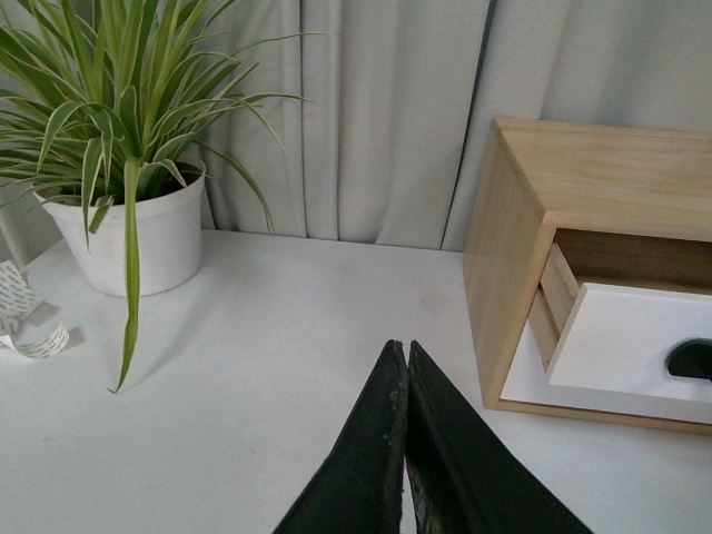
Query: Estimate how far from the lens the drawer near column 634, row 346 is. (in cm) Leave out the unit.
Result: 26.5
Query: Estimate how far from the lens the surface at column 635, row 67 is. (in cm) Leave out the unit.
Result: 50.3
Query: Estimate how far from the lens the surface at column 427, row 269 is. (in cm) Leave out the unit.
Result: 62.9
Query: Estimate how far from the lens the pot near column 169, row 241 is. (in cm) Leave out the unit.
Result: 51.4
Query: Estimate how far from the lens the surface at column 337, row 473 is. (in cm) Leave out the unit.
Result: 6.2
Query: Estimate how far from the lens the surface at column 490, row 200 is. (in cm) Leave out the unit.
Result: 49.7
